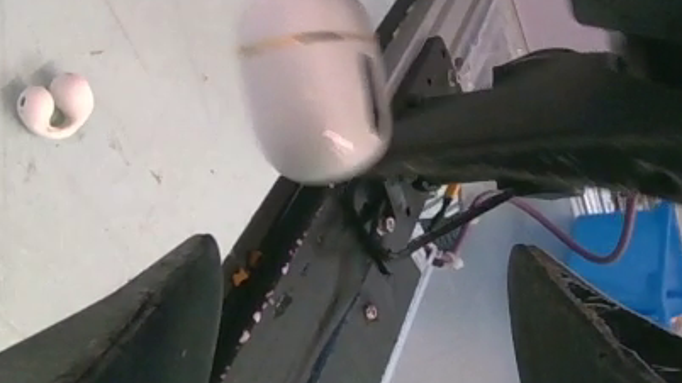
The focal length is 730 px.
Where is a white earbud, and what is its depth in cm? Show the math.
Pixel: (53, 109)
Edge pixels: (22, 122), (92, 95)
Size in pixels = √((92 - 22)² + (122 - 95)²) = 75 px
Physical size ≈ 2.7 cm
Distance = focal length · physical size / size in pixels = 730 · 2.7 / 75 = 26.3 cm
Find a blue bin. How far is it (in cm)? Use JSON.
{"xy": [643, 282], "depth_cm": 78.6}
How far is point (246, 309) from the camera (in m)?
0.365
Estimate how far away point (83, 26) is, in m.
0.291
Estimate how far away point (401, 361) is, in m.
0.487
